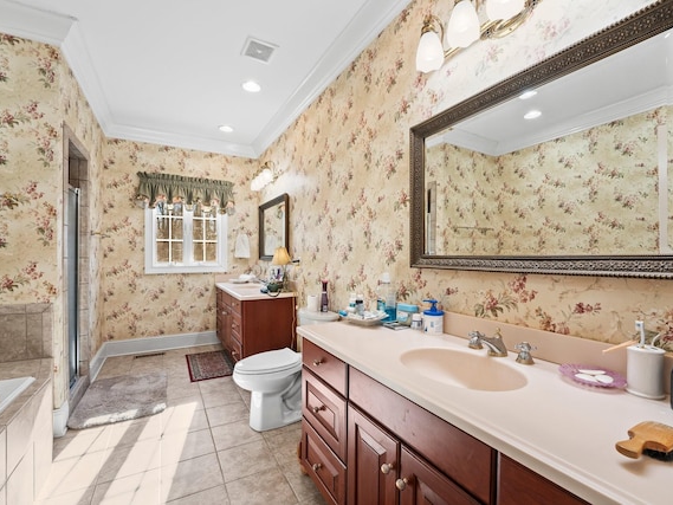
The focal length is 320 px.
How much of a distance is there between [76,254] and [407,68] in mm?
3053

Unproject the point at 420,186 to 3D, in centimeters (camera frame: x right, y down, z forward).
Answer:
(42, -34, 165)

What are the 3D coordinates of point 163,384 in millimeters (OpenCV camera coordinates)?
(-1567, 1200, 2932)

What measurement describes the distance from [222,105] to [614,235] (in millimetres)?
3319

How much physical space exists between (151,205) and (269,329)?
88.4 inches

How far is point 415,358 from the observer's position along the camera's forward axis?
50.2 inches

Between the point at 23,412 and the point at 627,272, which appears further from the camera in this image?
the point at 23,412

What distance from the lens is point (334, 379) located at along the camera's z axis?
4.42ft

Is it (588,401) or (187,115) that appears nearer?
(588,401)

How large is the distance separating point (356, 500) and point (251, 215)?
3785 mm

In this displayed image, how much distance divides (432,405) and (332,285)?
1.68m

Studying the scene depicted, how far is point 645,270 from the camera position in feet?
2.94

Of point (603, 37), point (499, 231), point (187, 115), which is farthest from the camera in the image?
point (187, 115)

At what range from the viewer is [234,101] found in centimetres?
313

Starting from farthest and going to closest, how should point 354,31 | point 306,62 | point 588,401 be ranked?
point 306,62, point 354,31, point 588,401

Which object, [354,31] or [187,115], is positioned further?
[187,115]

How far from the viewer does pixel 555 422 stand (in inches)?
28.0

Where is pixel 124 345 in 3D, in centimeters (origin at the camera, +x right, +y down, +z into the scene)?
(-247, 109, 377)

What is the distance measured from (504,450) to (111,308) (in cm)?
428

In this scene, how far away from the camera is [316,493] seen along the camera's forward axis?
166 centimetres

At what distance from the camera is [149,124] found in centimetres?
374

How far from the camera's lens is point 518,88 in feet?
4.01

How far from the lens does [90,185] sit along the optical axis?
9.92ft
